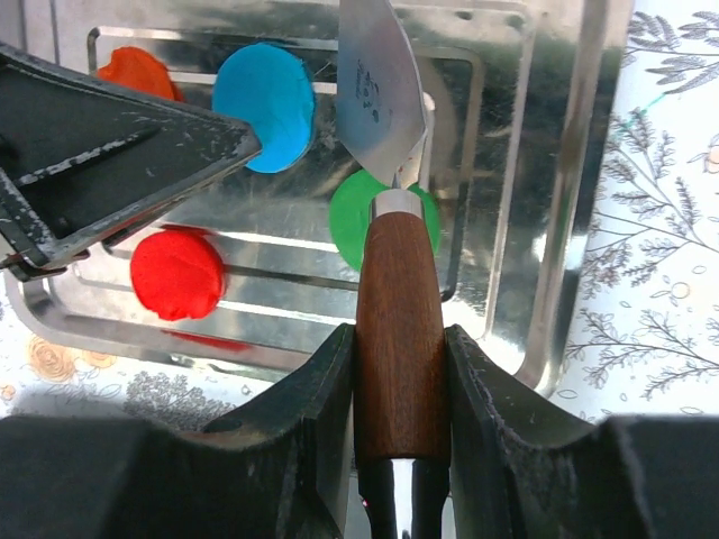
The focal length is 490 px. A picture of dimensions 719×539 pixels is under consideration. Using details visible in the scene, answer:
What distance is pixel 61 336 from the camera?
335 millimetres

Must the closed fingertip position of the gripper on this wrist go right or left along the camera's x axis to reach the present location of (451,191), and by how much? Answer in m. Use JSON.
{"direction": "right", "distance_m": 0.036}

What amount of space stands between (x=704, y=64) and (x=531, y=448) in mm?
251

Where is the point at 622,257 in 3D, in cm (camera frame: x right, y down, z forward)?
(13.8, -0.6, 24.2)

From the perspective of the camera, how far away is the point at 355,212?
266 mm

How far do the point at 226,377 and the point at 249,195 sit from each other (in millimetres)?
120

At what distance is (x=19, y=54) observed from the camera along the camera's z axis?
165 mm

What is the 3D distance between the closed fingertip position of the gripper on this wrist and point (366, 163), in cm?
10.4

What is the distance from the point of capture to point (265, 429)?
0.073m

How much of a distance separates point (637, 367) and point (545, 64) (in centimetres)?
16.8

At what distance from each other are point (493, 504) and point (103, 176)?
6.72 inches

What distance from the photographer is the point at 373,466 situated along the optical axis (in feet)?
0.349

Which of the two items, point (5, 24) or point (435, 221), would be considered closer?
point (435, 221)

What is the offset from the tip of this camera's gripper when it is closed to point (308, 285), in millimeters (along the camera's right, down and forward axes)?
(-42, -10, 142)

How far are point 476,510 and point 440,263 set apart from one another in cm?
19.7

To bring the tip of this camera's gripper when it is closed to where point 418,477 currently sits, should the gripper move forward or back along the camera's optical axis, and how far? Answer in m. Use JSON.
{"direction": "back", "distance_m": 0.046}

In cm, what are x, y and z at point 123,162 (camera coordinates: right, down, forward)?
(-8.4, -3.8, 18.1)

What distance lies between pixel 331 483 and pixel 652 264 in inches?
8.63

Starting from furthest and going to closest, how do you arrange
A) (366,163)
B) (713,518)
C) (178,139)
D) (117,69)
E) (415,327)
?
(117,69) → (366,163) → (178,139) → (415,327) → (713,518)

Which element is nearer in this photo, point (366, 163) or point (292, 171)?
point (366, 163)

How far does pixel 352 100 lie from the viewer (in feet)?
0.707

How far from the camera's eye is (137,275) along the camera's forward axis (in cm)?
31.1

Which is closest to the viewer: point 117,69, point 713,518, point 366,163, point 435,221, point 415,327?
point 713,518

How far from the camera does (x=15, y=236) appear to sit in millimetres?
159

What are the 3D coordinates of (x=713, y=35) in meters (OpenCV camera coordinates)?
(0.164, -0.109, 0.210)

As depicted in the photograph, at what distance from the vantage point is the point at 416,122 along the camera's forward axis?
188 mm

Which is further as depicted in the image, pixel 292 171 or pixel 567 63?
pixel 292 171
